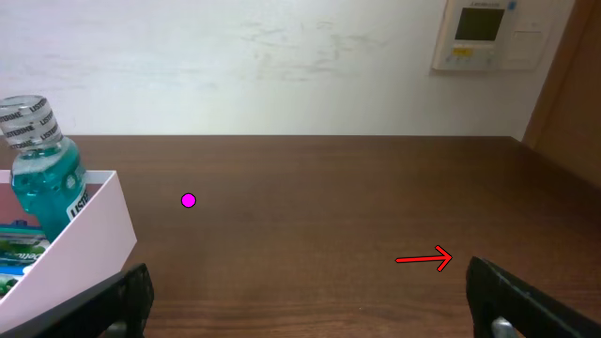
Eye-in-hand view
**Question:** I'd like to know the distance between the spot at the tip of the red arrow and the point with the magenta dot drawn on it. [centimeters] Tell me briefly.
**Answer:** Close to 33.7 centimetres.

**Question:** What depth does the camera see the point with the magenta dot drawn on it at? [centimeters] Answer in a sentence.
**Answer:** Its depth is about 41.9 centimetres.

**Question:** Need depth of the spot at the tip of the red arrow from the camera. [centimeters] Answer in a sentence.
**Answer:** The camera is 34.5 centimetres from the spot at the tip of the red arrow.

